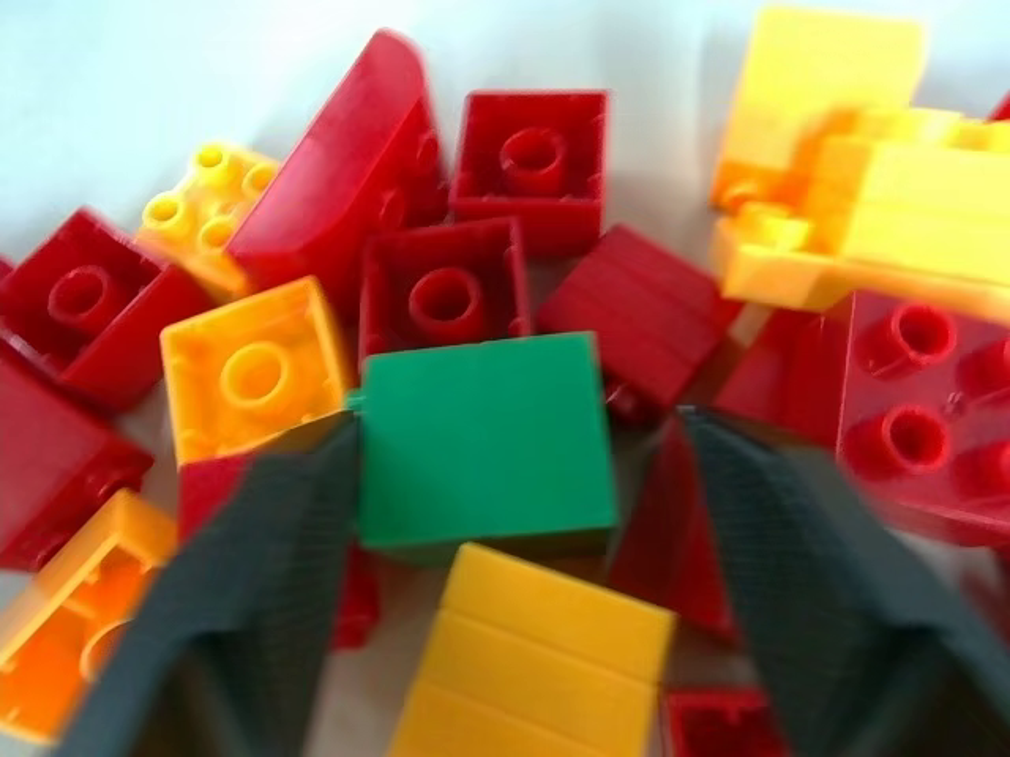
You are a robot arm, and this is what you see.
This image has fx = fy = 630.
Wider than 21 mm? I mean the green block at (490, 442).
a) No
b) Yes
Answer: b) Yes
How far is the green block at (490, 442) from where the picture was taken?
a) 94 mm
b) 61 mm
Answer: a) 94 mm
